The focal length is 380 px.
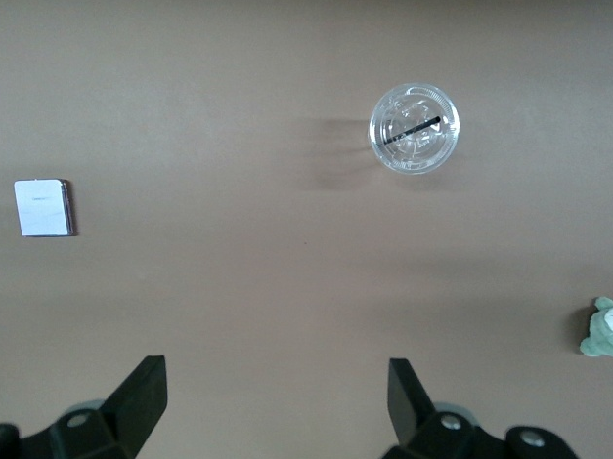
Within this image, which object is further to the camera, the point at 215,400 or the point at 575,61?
the point at 215,400

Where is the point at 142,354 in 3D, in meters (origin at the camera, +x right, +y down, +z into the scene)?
(-0.268, 0.203, 0.612)

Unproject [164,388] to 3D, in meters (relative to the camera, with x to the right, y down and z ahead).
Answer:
(-0.057, 0.064, 0.152)

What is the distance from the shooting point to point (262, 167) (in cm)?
56.3

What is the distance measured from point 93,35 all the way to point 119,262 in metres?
0.335

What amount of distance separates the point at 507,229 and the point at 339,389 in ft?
1.192

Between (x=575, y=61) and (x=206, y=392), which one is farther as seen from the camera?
(x=206, y=392)

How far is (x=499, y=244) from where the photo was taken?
57.2cm

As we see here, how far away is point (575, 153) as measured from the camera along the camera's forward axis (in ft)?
1.801

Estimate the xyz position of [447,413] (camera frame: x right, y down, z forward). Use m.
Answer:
(0.041, 0.053, 0.108)

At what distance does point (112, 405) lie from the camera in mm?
114

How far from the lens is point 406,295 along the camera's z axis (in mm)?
587

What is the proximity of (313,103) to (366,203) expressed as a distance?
0.545 ft

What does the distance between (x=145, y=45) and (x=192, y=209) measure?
9.62 inches

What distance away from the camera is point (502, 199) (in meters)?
0.562

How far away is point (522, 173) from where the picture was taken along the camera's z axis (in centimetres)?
55.5

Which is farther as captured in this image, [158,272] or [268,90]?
[158,272]

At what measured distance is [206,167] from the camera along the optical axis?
0.565 metres

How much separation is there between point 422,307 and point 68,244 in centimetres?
56.2

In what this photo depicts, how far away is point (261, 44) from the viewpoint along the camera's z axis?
0.536 m

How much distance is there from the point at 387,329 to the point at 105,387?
1.559 feet
